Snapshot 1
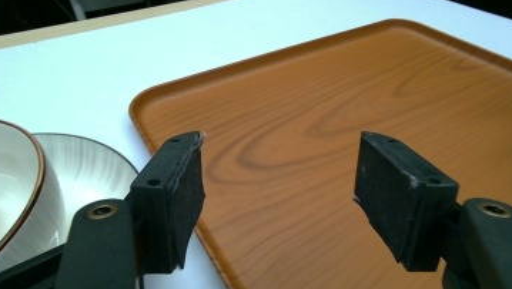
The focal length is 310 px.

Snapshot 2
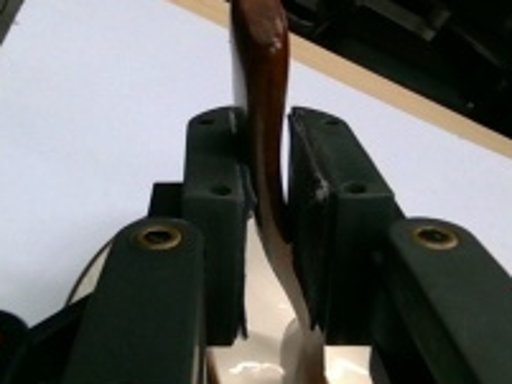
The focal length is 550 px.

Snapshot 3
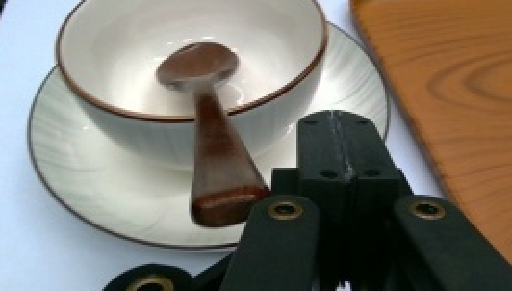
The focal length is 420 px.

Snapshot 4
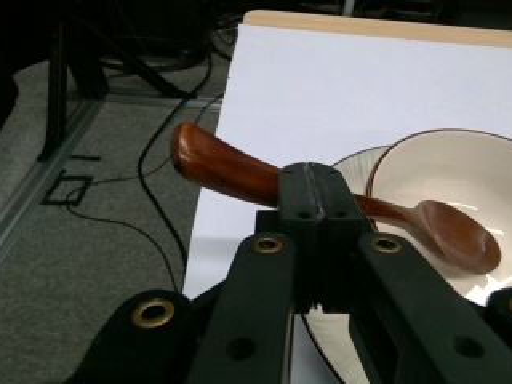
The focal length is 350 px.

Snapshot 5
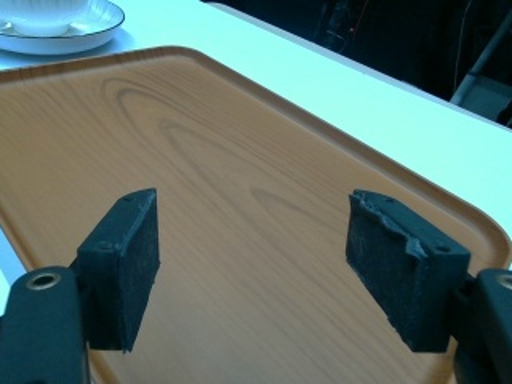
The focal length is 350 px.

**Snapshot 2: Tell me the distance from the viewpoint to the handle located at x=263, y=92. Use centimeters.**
8.4 cm.

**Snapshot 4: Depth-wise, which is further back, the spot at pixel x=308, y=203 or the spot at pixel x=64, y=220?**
The spot at pixel x=64, y=220.

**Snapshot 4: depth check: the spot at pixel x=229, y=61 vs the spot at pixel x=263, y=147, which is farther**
The spot at pixel x=229, y=61.

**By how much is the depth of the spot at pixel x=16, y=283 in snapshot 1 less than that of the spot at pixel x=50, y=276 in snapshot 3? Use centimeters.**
12.9 cm.

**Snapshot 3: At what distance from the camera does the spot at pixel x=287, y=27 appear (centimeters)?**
21.3 cm.

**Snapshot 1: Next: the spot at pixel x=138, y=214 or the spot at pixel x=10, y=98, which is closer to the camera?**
The spot at pixel x=138, y=214.

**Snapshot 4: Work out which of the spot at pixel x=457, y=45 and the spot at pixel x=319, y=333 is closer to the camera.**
The spot at pixel x=319, y=333.

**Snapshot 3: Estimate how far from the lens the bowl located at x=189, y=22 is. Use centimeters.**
23.2 cm.

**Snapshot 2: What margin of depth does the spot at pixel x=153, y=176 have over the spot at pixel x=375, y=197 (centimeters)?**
19.4 cm.

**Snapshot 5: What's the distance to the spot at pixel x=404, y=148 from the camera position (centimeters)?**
34.9 cm.

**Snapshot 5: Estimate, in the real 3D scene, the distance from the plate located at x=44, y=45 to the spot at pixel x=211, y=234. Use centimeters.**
28.1 cm.

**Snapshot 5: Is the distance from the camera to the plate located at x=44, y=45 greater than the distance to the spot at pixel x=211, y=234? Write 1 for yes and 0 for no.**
1

